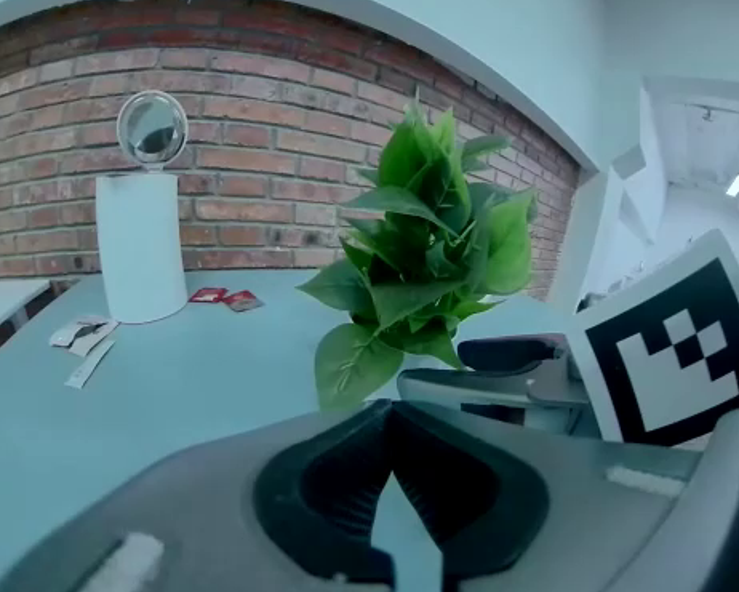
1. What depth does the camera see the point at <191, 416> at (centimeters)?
18.7 centimeters
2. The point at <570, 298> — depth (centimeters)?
122.4 centimeters
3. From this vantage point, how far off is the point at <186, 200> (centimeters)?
45.2 centimeters
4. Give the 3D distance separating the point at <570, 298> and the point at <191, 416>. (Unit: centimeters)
175.3 centimeters
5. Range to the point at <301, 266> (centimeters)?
62.9 centimeters
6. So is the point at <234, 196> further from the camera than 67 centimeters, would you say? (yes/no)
No
